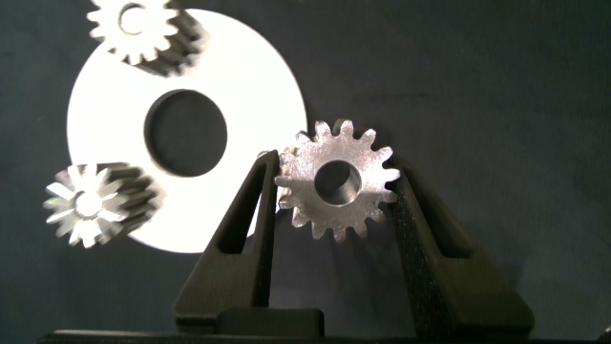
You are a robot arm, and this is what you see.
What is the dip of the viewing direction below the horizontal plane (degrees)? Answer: 85
